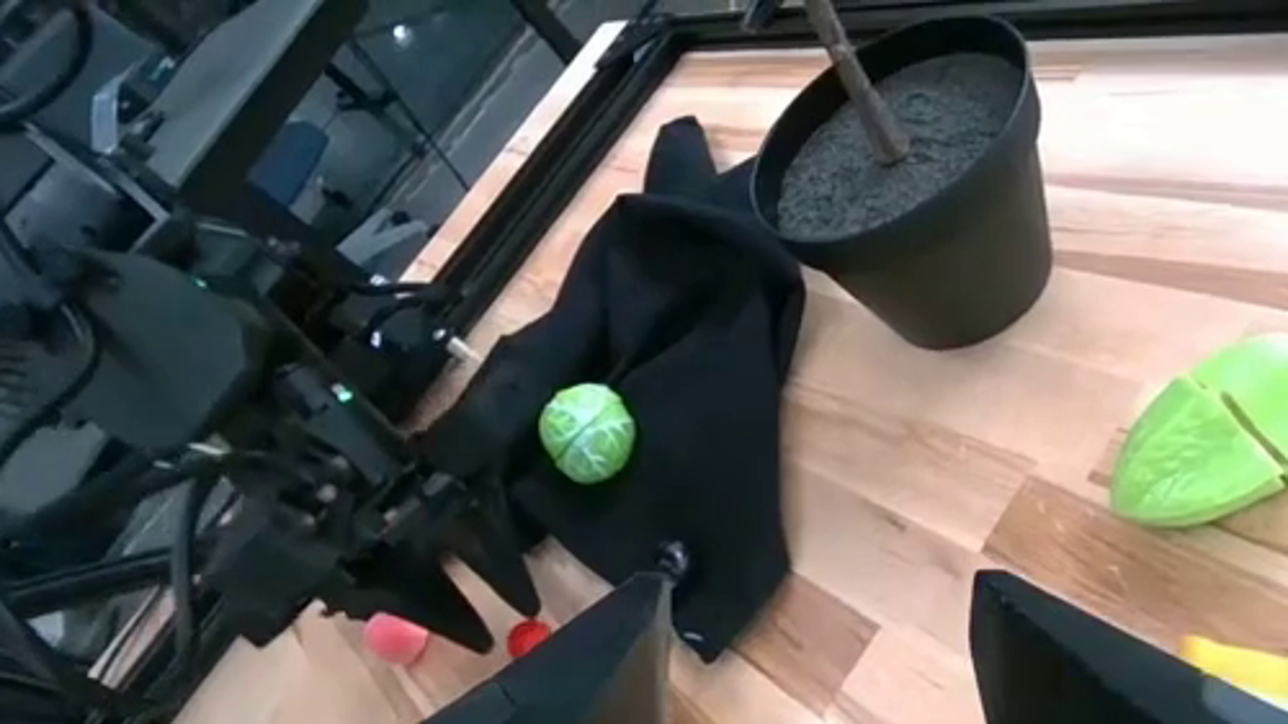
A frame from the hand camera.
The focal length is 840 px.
Looking at the picture, what's the actual width of the lime-green ball located at (591, 434)? In millimeters, please. 50 mm
